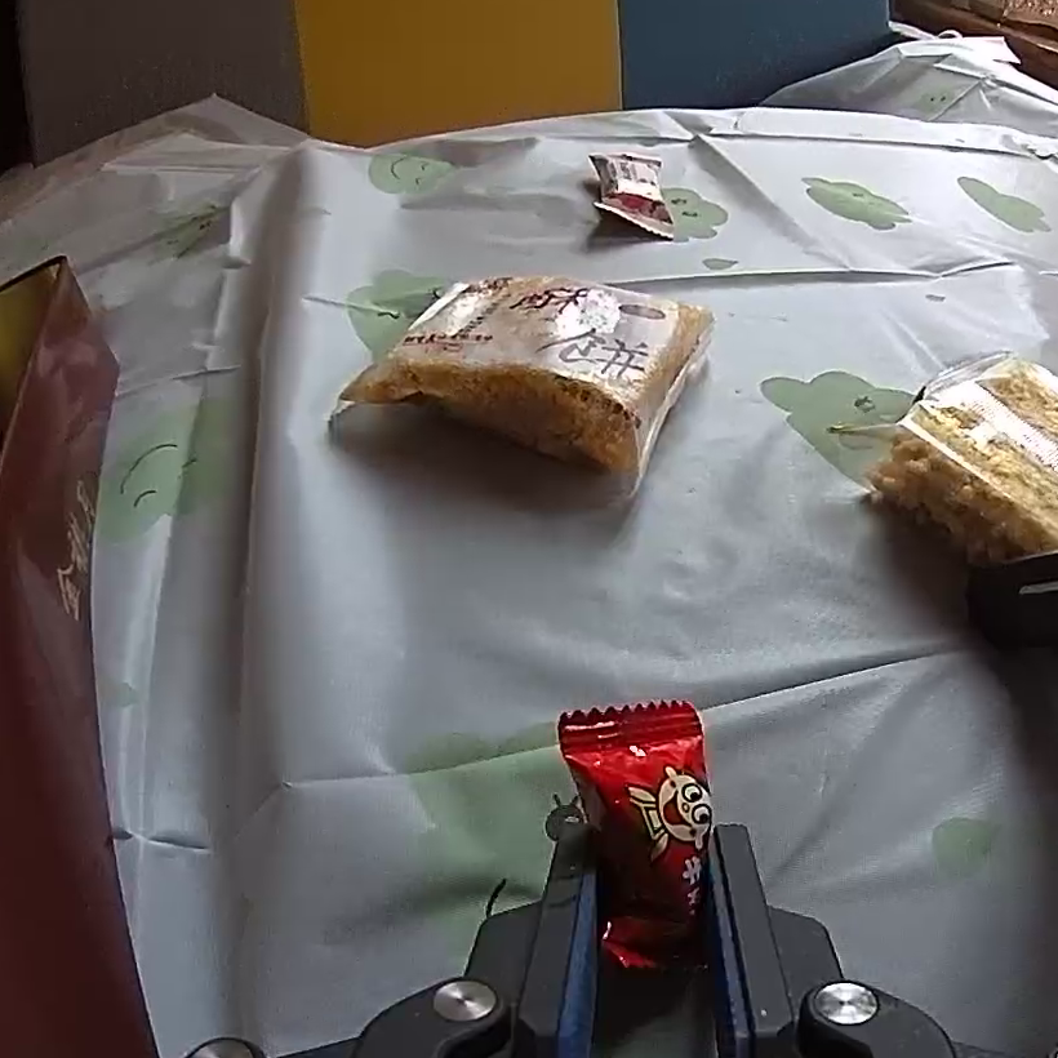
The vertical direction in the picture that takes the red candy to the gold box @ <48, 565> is up.
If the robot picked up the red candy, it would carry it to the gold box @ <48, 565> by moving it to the left in the frame.
